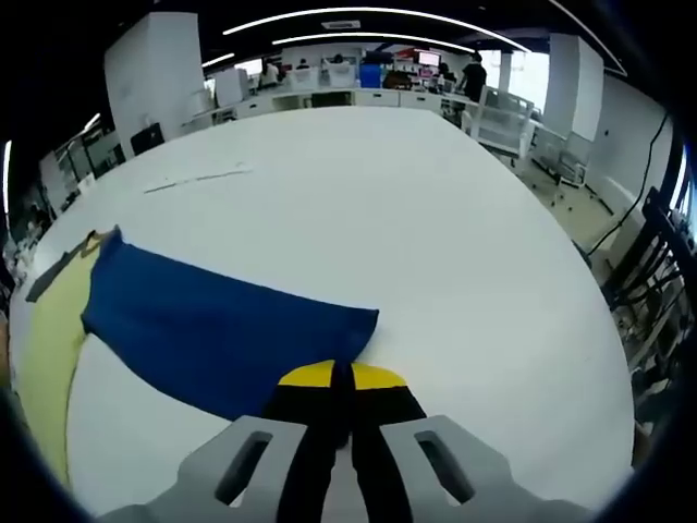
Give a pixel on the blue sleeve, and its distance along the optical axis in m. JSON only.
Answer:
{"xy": [218, 327], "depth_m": 0.131}

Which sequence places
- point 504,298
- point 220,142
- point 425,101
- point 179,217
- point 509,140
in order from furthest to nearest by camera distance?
point 425,101
point 509,140
point 220,142
point 179,217
point 504,298

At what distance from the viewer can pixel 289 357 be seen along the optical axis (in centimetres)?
11.8

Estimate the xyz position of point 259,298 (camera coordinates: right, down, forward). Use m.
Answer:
(-0.058, 0.024, 0.149)

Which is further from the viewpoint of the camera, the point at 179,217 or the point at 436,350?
the point at 179,217

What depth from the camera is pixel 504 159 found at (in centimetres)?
145.9

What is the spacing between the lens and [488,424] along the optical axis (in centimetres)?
8.2

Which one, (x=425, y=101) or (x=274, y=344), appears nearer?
(x=274, y=344)

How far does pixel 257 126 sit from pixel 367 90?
5.288 feet

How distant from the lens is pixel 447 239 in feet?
0.60

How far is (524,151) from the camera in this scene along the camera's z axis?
1.31 m

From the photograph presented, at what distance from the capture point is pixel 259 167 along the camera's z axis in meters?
0.32

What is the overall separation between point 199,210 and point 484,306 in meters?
0.31

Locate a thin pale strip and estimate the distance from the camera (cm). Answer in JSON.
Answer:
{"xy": [202, 174], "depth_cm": 33.5}

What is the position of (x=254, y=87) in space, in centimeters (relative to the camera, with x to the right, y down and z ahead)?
(-175.5, -341.3, 328.5)

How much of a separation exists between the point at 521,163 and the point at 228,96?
2837 mm

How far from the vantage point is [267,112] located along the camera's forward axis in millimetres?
1788

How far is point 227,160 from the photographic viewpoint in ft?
1.20

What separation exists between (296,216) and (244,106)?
7.537 feet
